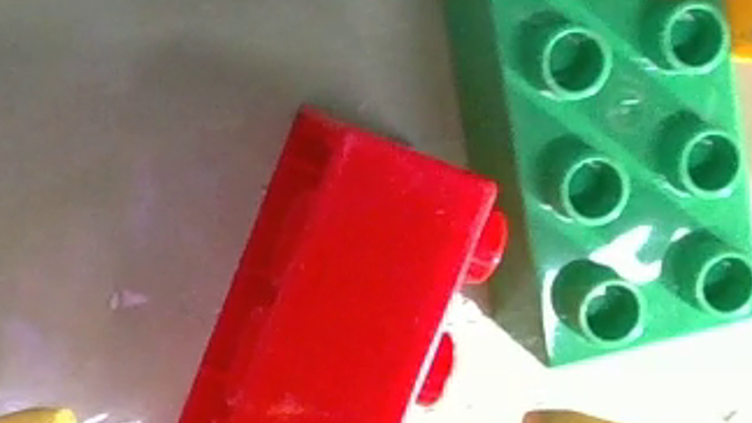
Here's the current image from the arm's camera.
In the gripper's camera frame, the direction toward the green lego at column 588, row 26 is up.
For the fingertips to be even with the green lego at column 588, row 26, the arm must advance 3.8 cm.
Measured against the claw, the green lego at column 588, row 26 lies right.
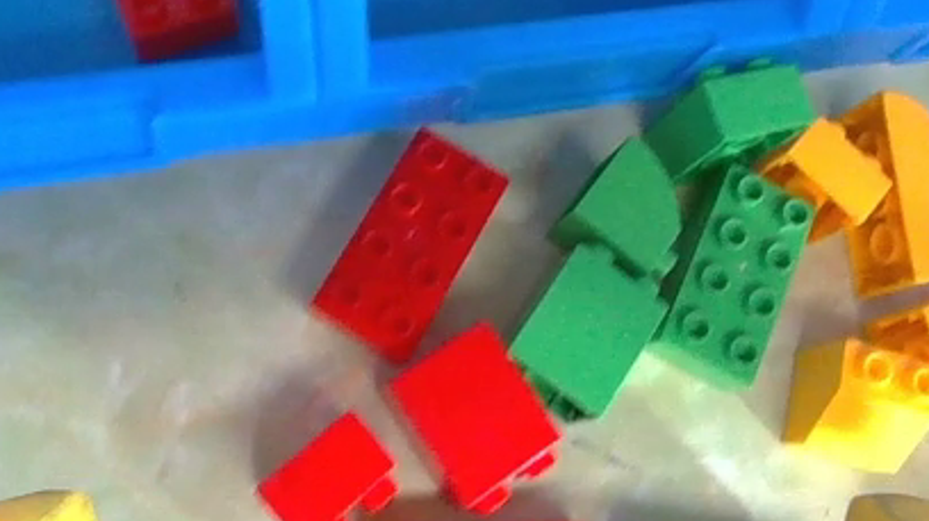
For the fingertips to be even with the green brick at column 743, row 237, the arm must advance 16.8 cm.
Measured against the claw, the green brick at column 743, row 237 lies right.
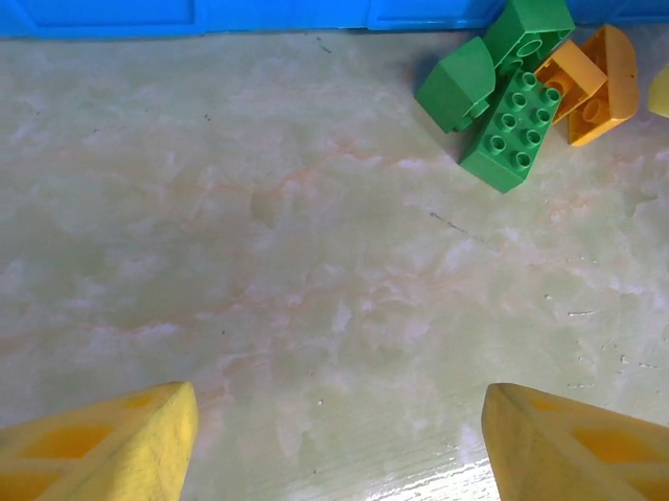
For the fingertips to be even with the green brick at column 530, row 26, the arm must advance 16.4 cm.
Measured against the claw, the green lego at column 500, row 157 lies right.
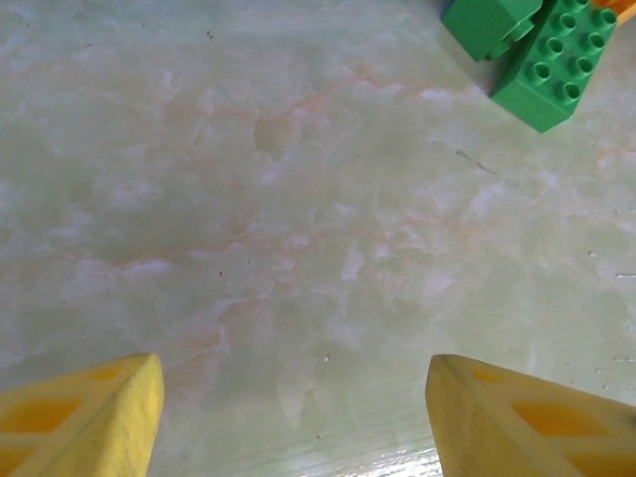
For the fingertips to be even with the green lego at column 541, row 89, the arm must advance 12.7 cm.
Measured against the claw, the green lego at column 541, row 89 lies right.
